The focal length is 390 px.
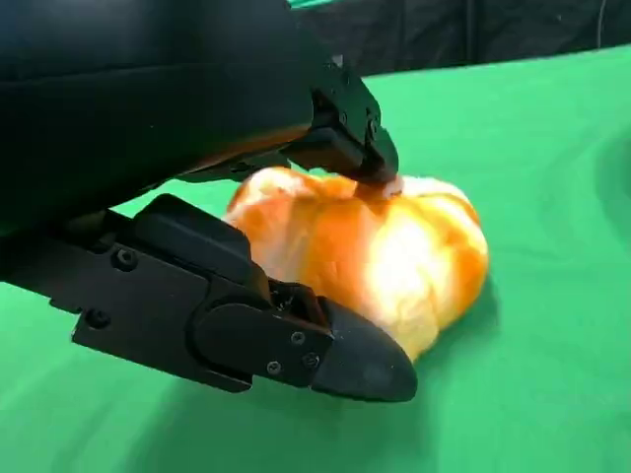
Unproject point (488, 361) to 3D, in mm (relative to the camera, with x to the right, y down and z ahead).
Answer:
(53, 39, 122)

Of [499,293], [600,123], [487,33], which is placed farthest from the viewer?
[487,33]

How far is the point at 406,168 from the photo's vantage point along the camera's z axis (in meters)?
0.25

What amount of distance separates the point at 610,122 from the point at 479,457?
24.1cm

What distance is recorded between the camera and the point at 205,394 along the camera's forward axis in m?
0.14

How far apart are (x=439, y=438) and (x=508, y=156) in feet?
0.61

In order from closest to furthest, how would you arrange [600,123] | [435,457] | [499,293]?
[435,457] < [499,293] < [600,123]

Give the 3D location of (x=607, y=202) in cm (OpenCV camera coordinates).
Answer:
(13.1, -1.6, 17.5)

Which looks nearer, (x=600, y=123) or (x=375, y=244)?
(x=375, y=244)

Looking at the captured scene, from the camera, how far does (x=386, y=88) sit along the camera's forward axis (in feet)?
1.45

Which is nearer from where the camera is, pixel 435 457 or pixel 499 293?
pixel 435 457

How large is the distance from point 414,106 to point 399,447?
0.32 meters

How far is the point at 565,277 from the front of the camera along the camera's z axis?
14.3 cm

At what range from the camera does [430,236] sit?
0.12 metres

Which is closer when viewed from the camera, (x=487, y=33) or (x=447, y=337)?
(x=447, y=337)

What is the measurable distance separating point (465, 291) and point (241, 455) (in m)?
0.09

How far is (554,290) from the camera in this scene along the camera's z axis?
0.457 ft

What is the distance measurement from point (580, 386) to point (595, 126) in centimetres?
20.2

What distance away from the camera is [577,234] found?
16.2cm

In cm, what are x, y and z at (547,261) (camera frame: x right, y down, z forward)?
(8.9, 0.9, 15.2)

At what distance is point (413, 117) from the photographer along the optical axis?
33.4 centimetres

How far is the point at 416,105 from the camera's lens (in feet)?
1.18
